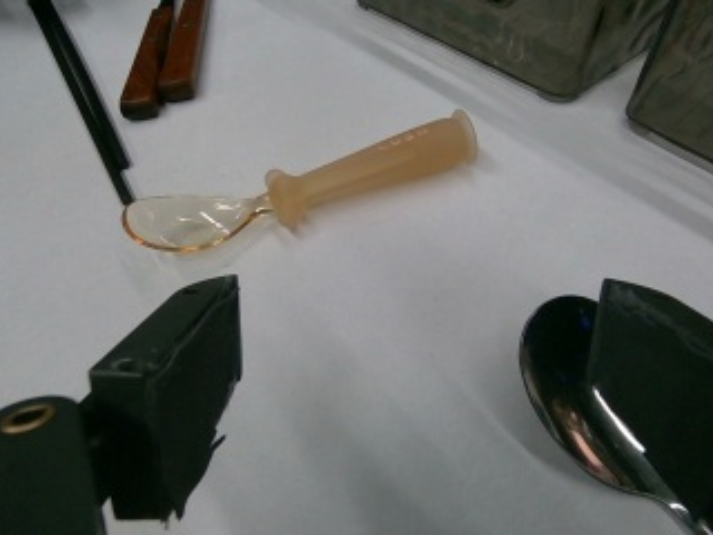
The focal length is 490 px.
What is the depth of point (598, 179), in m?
0.180
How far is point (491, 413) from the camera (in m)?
0.130
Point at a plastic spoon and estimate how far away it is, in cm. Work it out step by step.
Position in the image: (186, 224)
Endpoints: (131, 238), (474, 141)
Size in the image = sqrt((474 - 131)**2 + (238 - 141)**2) = 356 px
Physical size ~ 12.7 cm
Depth = focal length * physical size / size in the image = 490 * 12.7 / 356 = 17.5 cm
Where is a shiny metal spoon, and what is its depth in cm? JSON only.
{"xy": [589, 431], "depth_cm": 11.0}
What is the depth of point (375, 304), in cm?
15.5
